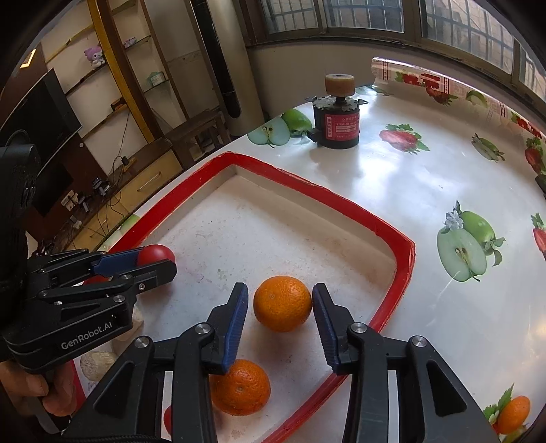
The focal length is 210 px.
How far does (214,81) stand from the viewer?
135.5 cm

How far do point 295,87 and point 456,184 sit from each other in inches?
65.71

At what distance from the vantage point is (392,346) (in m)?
0.065

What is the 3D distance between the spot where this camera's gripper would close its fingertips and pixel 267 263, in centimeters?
3.3

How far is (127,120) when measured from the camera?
1250 mm

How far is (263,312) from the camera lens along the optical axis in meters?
0.108

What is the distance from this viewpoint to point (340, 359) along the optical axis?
6.1cm

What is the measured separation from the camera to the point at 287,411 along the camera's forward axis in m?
0.095

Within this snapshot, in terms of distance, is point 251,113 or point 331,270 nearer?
point 331,270

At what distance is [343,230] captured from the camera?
0.525ft

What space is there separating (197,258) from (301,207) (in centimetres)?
10.0

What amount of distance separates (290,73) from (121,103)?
4.637 ft

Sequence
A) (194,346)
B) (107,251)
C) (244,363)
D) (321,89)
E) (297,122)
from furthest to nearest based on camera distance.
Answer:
1. (321,89)
2. (297,122)
3. (107,251)
4. (244,363)
5. (194,346)

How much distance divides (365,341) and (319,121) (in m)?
0.233

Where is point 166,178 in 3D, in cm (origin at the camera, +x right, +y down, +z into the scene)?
(-89.2, -44.5, 145.7)

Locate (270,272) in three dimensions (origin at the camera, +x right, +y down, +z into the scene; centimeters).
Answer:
(-0.6, 2.7, 15.2)

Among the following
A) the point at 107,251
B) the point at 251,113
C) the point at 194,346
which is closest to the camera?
the point at 194,346

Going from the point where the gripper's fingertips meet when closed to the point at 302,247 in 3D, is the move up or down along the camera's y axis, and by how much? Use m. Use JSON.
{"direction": "up", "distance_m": 0.027}

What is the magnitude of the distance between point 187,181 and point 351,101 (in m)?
0.210

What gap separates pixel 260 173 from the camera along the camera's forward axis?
195 mm

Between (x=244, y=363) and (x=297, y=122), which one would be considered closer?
(x=244, y=363)

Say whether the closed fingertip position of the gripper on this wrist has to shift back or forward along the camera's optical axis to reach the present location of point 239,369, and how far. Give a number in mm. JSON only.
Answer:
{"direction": "back", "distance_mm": 36}

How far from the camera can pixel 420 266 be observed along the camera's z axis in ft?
0.441

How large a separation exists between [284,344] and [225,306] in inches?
2.23

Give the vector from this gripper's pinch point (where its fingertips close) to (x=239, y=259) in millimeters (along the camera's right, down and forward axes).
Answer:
(-32, -17, 34)

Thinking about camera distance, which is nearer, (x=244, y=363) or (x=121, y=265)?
(x=244, y=363)

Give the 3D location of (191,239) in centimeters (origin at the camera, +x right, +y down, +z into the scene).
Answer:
(-8.1, 0.5, 18.4)
